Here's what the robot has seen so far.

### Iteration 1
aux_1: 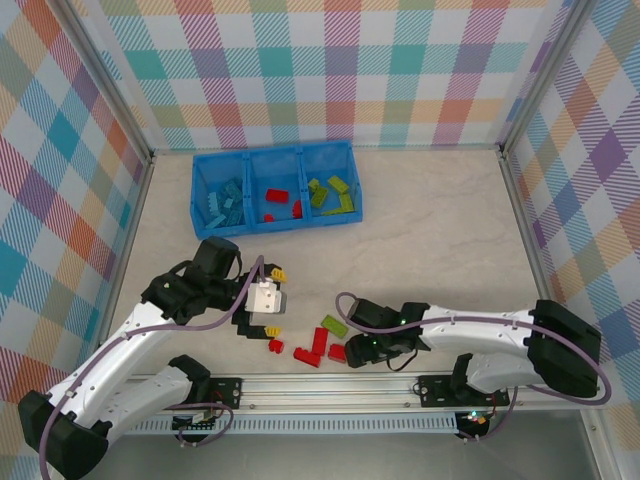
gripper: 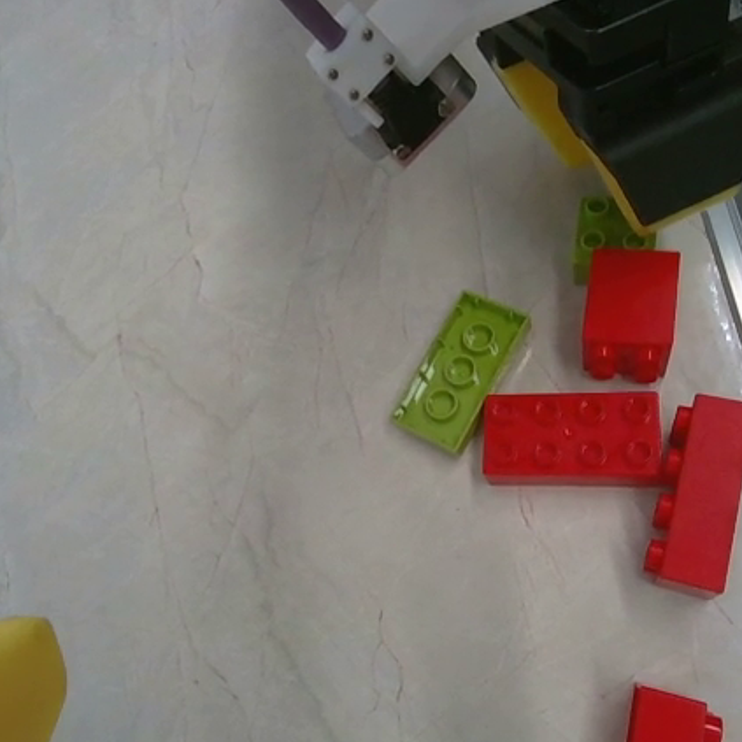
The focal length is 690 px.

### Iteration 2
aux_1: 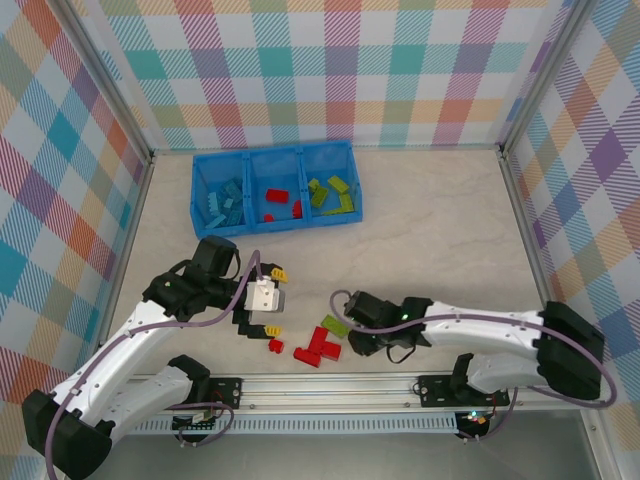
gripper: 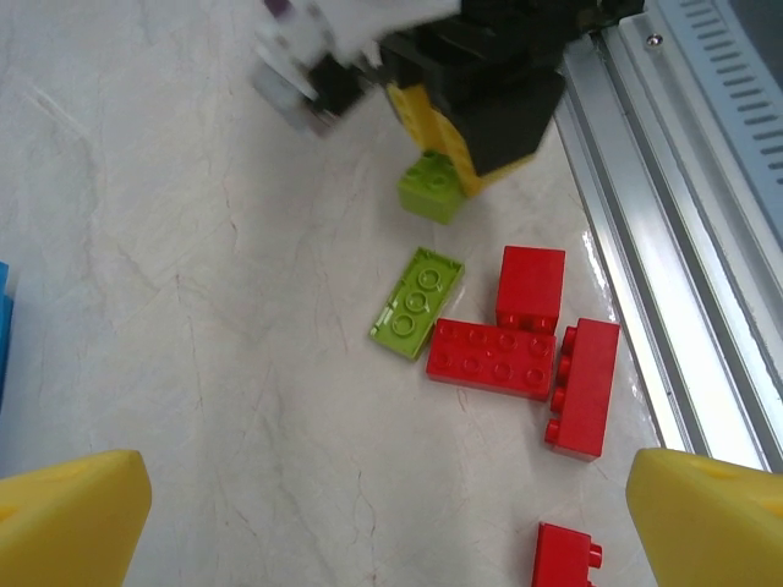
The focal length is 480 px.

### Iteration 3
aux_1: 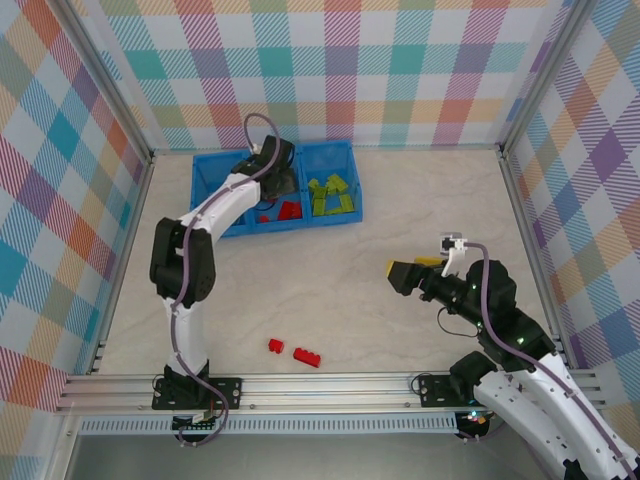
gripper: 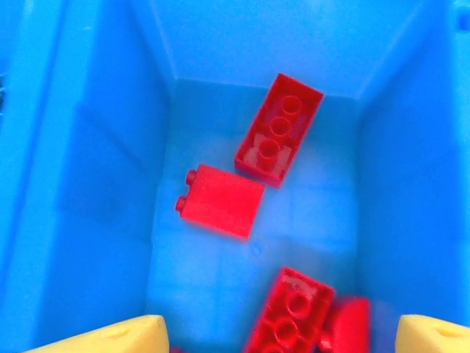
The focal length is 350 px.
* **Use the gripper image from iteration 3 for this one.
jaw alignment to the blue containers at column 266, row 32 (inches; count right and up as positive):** [0, 3]
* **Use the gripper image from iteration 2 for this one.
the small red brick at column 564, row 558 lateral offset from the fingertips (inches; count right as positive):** 3
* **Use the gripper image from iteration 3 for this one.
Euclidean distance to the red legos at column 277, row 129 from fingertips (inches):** 6
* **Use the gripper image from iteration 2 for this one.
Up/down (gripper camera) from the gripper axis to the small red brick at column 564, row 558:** down
